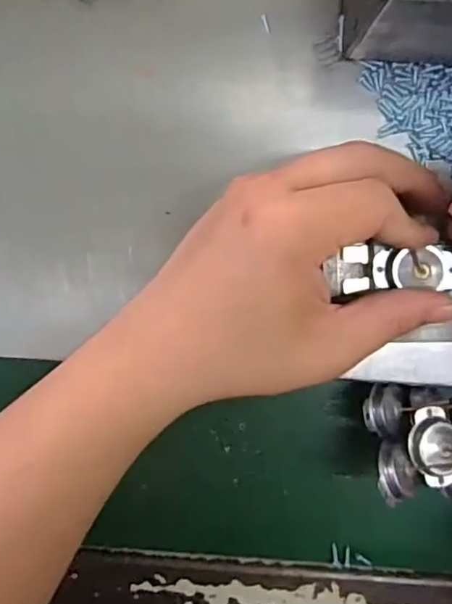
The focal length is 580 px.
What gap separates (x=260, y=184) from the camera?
8.59 inches

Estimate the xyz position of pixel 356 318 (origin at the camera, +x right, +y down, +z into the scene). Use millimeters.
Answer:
(53, 5, 238)

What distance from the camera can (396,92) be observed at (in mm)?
276

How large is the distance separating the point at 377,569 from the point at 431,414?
96 millimetres

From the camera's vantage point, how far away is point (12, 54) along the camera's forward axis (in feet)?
1.151

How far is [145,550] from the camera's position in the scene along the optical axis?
32.0 centimetres

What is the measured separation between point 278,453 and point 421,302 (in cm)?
12.4

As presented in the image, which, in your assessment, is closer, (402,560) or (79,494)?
(79,494)

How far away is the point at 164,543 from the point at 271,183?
0.205 m

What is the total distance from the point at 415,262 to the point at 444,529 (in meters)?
0.160

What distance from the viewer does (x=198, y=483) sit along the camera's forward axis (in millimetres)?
322

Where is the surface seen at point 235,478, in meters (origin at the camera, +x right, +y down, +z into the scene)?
(0.005, 0.091, 0.322)

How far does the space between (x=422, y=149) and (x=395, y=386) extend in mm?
119

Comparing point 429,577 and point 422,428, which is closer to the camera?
point 422,428

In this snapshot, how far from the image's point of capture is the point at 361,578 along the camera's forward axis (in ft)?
1.070

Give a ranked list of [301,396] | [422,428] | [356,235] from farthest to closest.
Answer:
[301,396] > [422,428] > [356,235]

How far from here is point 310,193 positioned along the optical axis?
207mm

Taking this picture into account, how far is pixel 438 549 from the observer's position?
1.063 feet

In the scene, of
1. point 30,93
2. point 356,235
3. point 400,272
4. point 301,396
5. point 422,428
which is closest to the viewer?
point 356,235

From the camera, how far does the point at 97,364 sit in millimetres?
247

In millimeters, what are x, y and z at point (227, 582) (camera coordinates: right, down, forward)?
(0, 143, 324)

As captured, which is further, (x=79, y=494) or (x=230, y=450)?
(x=230, y=450)

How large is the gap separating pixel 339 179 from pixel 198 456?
0.575ft
